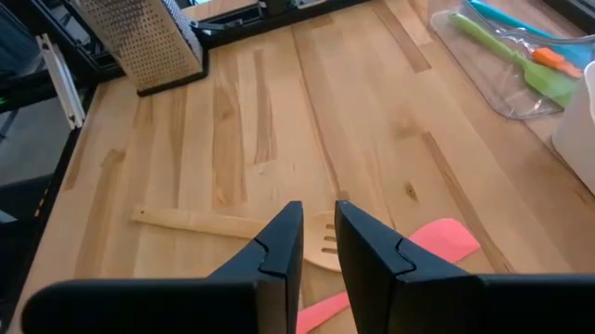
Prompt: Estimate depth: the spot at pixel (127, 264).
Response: 13.1 inches

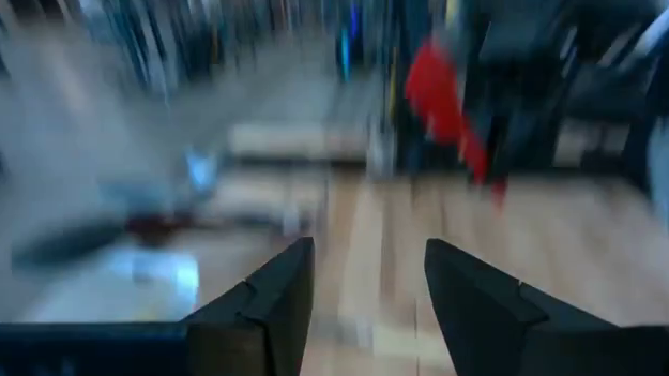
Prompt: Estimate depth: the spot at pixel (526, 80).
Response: 12.6 inches

